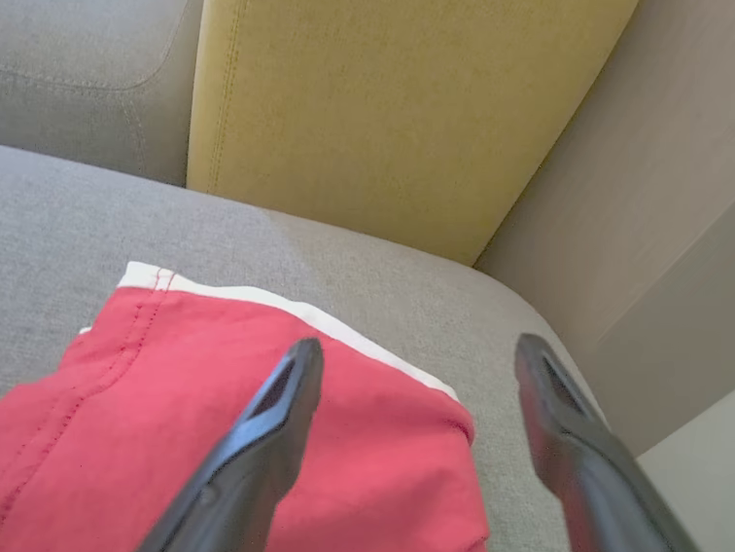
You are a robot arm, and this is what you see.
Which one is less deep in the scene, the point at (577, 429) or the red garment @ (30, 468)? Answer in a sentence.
Of the point at (577, 429) and the red garment @ (30, 468), the shallower in depth is the point at (577, 429).
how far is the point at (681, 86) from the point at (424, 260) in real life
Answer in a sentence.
Going straight from the point at (424, 260) to the point at (681, 86) covers 22 centimeters.
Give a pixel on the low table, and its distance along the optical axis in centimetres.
I can't see the low table here.
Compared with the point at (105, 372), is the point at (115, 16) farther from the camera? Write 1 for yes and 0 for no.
1
